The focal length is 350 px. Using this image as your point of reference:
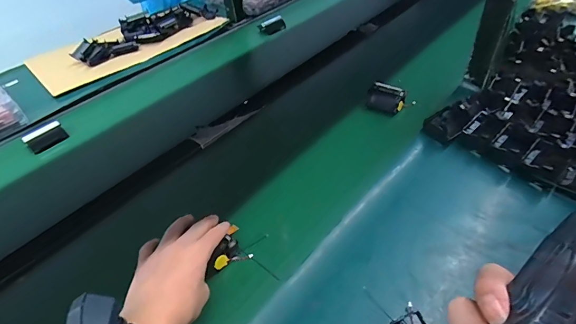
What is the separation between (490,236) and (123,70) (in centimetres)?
87.4

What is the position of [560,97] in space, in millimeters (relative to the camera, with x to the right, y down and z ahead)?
(475, -113, 610)

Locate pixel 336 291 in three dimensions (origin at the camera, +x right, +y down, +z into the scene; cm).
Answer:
(5.8, 15.2, 41.4)

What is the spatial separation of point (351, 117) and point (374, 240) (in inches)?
13.62

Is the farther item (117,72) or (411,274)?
(117,72)

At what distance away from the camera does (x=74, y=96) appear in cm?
81.8

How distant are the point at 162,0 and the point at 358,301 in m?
1.362

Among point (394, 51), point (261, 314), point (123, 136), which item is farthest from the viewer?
point (394, 51)

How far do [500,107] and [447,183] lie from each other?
0.640ft

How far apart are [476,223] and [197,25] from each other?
91.6 centimetres

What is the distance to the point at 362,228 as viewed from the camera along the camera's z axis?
482mm

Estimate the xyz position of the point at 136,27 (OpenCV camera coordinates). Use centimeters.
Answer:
(-43.8, -38.9, 101.2)

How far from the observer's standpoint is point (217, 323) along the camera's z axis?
402 millimetres

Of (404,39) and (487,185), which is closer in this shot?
(487,185)

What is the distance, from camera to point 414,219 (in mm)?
493

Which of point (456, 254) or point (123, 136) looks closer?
point (456, 254)

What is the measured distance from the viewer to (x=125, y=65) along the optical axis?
2.988 feet

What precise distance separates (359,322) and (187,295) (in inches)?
7.46

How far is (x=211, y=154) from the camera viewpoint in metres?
0.726

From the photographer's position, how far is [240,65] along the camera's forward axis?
1.117 m

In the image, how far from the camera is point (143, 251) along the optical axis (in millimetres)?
431

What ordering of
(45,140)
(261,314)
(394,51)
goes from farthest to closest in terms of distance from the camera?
(394,51) > (45,140) > (261,314)

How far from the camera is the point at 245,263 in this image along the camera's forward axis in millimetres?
472
